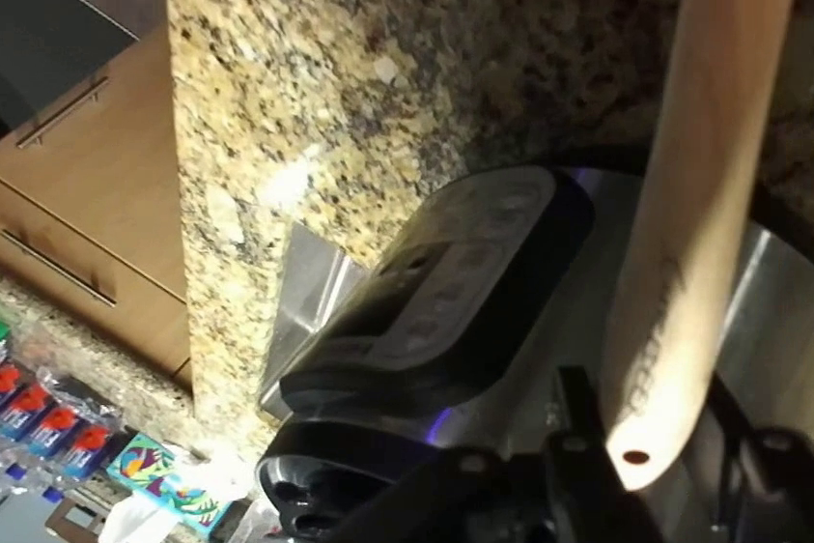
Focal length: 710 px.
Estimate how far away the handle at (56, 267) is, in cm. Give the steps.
True size ≈ 21.1 cm
Endpoints: (1, 231), (115, 305)
Size in pixels = √((115 - 1)² + (305 - 231)²) = 136 px
Distance from the camera = focal length · true size / size in pixels = 710 · 21.1 / 136 = 110.2 cm
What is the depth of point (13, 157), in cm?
117.9
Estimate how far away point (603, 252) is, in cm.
25.2
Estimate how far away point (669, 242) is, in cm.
14.4
